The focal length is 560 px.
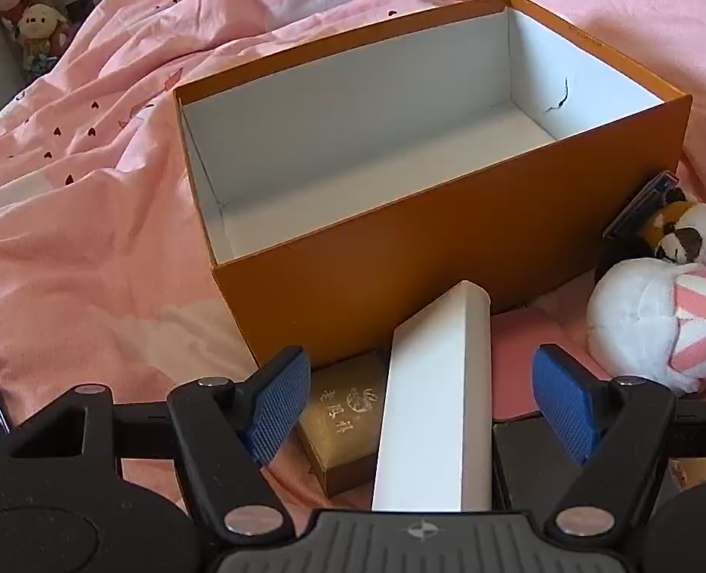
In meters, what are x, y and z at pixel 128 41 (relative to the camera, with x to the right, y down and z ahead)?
(-0.337, -0.344, 0.719)

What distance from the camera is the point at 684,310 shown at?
9.20 inches

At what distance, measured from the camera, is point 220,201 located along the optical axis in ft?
1.57

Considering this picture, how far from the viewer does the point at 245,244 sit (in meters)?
0.44

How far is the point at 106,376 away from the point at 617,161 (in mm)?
319

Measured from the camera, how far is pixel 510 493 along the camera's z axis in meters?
0.22

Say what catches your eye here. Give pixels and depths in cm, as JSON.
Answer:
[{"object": "white stick", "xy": [435, 405], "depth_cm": 25.1}]

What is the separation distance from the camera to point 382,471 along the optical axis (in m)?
0.25

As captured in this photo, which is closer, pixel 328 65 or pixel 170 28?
pixel 328 65

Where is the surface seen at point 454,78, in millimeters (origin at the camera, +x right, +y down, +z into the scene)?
(89, -185, 474)

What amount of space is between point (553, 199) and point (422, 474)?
17.1 centimetres

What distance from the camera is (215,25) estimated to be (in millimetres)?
718

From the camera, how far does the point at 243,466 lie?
78 millimetres

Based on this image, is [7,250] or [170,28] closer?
[7,250]

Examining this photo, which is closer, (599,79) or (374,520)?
(374,520)

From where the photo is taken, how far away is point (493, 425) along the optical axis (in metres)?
0.25

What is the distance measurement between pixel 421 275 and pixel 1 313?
0.25 meters

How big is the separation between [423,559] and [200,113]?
417 mm
